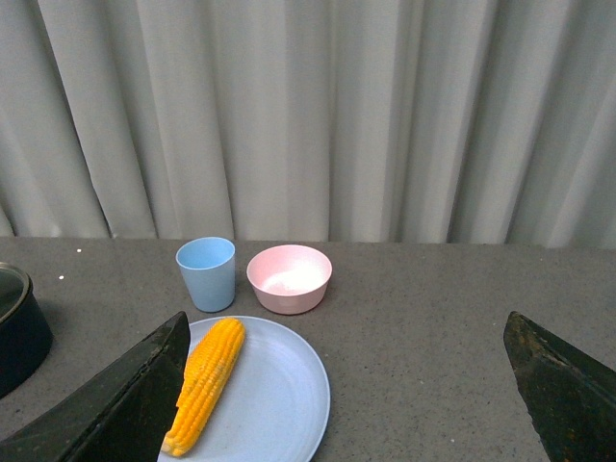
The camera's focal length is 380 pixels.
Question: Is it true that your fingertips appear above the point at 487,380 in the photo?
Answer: yes

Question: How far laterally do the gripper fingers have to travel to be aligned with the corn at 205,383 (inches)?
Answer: left 4.3

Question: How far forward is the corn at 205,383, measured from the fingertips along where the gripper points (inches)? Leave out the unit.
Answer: 6.9

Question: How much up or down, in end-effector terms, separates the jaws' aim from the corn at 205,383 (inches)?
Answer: down 9.6

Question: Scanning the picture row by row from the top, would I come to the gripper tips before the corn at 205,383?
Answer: yes

